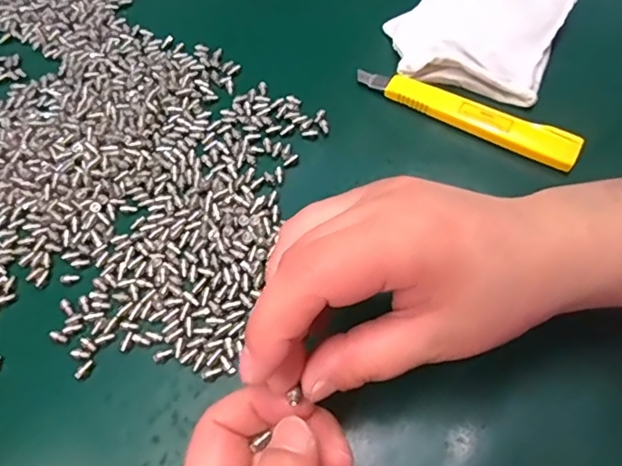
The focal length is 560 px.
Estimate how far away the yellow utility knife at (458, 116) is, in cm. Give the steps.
Opposite edges: (356, 71), (579, 158)
Actual span across the line of sight ≈ 14.3 cm
Span in pixels = sqrt((579 - 356)^2 + (158 - 71)^2) = 239 px
Depth = focal length * actual span / span in pixels = 560 * 14.3 / 239 = 33.5 cm
